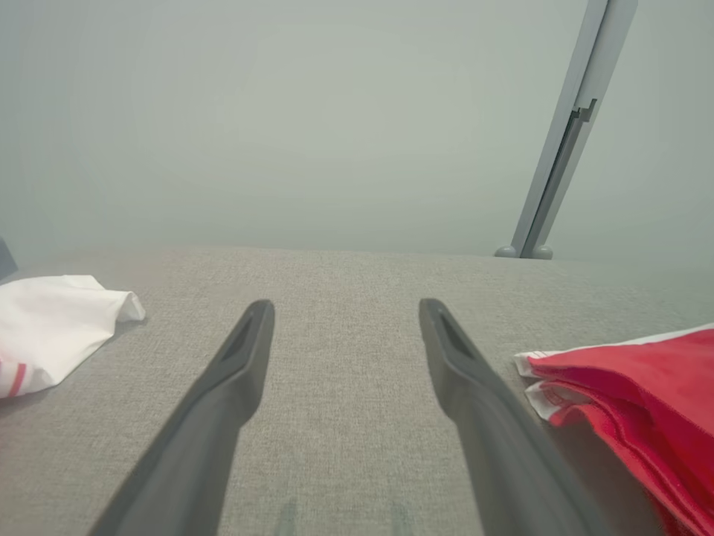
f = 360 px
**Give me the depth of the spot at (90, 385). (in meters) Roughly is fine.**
~0.21 m

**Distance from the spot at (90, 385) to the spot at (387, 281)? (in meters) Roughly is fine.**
~0.23 m

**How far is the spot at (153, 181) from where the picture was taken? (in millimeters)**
~602 mm

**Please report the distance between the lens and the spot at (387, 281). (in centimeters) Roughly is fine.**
~33 cm

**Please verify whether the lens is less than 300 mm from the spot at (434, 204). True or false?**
false

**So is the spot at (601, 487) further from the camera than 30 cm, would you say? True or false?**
false

